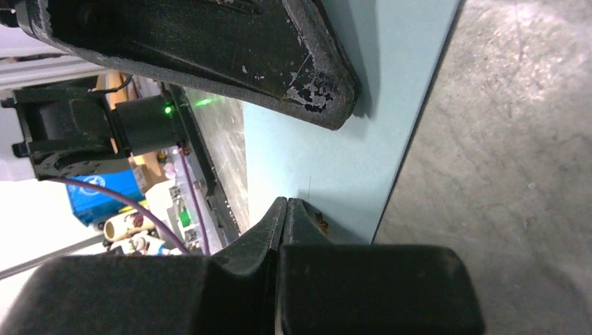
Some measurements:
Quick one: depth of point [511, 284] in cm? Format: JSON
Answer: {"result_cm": 7}
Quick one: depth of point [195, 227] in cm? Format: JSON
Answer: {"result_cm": 77}
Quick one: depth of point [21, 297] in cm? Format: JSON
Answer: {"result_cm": 3}
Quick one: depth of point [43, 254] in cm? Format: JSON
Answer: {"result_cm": 224}
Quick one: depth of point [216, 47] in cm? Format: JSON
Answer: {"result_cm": 8}
